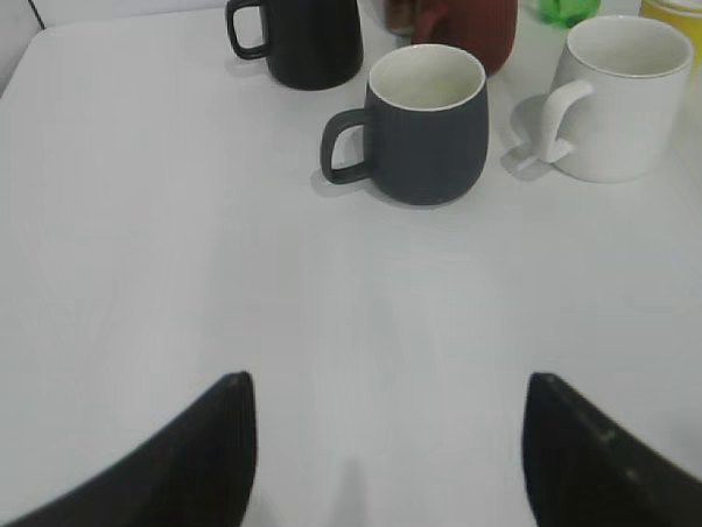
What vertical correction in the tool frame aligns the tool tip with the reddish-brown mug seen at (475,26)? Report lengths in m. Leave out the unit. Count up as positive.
0.085
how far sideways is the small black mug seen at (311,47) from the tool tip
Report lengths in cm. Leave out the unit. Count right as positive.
-5.7
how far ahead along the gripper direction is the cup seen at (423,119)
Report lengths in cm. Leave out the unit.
26.1
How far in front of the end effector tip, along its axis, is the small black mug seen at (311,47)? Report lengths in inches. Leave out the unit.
16.6
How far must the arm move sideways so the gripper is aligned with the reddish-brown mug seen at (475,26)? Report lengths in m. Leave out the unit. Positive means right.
0.078
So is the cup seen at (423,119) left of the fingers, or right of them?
right
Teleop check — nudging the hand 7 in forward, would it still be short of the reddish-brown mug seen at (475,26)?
yes
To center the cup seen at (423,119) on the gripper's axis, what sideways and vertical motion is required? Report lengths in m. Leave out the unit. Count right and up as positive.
[0.027, 0.030]
